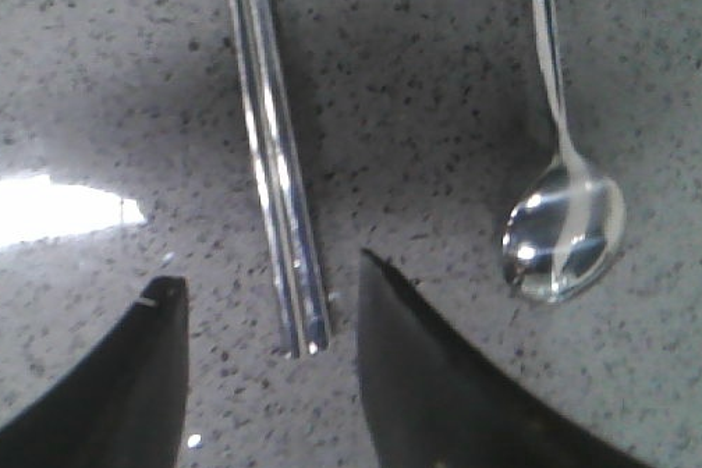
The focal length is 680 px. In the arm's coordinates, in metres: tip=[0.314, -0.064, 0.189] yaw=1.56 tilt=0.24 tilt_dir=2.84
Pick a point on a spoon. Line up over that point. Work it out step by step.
Spoon: pixel (564, 229)
Spot straight below the gripper: (259, 214)
Error right in the picture ≈ 0.088 m
Error up in the picture ≈ -0.007 m
Picture right, in the arm's axes = (cos(yaw), sin(yaw)) = (cos(1.56), sin(1.56)) = (0.011, 1.000)
Picture up, in the arm's axes = (-sin(yaw), cos(yaw)) = (-1.000, 0.011)
Move = error right · picture right + error up · picture up = 0.088 · (0.011, 1.000) + (-0.007) · (-1.000, 0.011) = (0.008, 0.088) m
New position = tip + move = (0.314, -0.064) + (0.008, 0.088) = (0.322, 0.024) m
Length of the move = √(0.008² + 0.088²) = 0.088 m
Lined up to begin with (within 0.02 m)? 0.088 ≥ 0.02, so no
